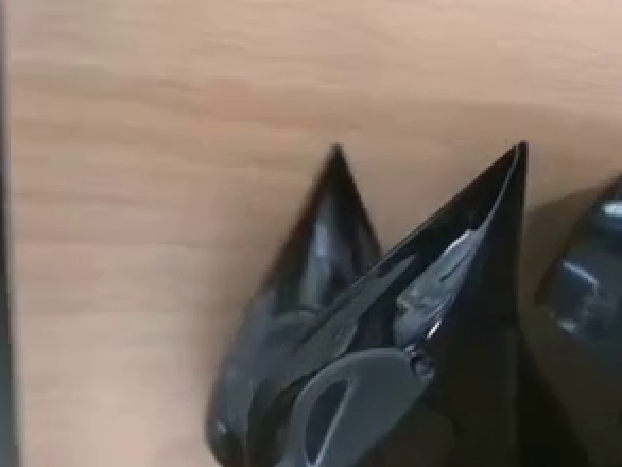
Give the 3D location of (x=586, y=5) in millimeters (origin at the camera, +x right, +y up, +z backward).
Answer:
(63, 52, -147)

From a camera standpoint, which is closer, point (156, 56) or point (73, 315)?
point (156, 56)

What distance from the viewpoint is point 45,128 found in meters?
0.138

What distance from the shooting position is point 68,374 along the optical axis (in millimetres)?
162

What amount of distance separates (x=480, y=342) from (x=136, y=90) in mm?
85

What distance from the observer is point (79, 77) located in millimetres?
135

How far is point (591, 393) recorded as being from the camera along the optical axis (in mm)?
71

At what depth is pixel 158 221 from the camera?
15.0cm

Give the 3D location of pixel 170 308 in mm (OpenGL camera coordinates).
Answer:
(-29, -16, -160)

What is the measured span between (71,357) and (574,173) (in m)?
0.124

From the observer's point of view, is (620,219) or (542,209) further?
(542,209)

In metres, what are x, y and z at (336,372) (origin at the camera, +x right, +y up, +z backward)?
(0.006, -0.028, -0.143)

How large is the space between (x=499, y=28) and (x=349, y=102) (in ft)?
0.122

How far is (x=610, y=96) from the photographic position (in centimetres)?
15.8

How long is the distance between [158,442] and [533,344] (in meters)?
0.116

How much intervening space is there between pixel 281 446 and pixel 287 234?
0.046 meters

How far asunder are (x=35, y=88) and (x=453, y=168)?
0.280 ft

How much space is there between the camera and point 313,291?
0.151 meters

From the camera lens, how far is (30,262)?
5.85 inches

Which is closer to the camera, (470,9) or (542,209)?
(470,9)

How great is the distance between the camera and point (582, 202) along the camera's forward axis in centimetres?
17.0
